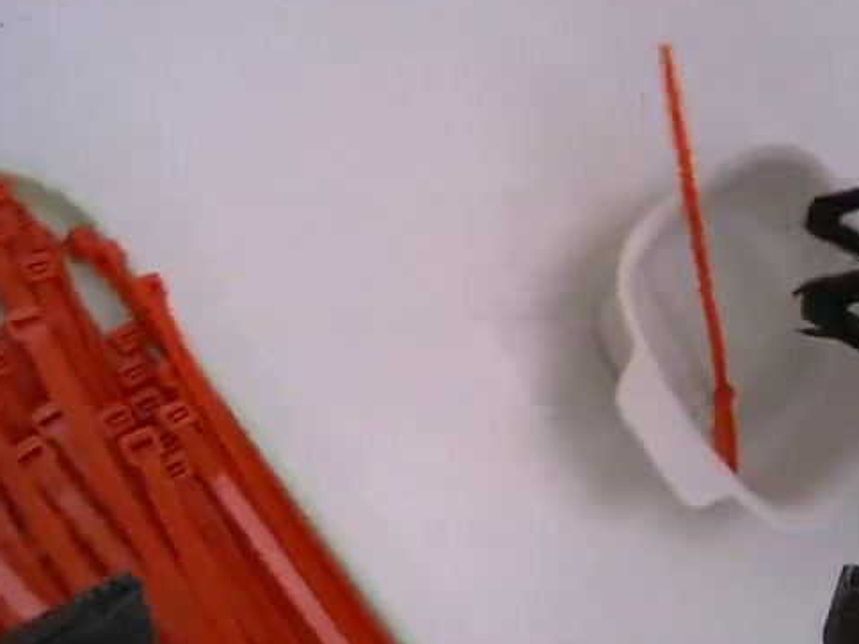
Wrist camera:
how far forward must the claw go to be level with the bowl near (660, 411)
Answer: Close to 151 mm.
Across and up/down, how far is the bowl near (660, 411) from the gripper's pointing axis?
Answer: It's 63 mm to the right and 59 mm down in the gripper's frame.
